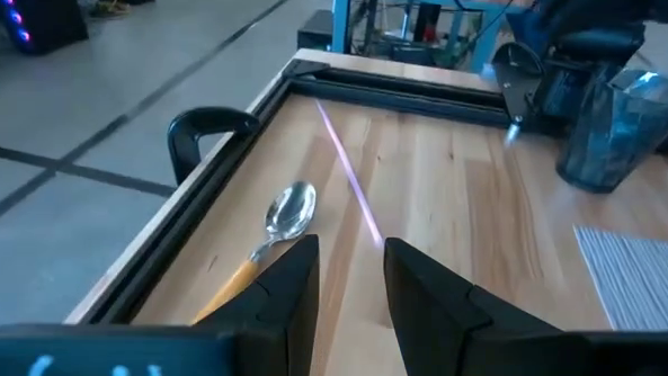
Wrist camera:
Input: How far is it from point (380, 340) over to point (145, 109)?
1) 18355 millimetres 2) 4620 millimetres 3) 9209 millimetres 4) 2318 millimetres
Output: 4
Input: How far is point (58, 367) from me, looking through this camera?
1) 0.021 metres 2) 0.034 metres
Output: 2
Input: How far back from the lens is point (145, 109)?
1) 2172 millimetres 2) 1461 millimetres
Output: 1
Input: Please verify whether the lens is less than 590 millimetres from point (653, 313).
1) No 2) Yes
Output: 2
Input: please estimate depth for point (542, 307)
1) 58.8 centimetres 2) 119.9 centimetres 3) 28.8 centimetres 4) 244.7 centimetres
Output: 3
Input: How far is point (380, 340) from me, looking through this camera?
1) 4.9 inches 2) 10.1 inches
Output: 2
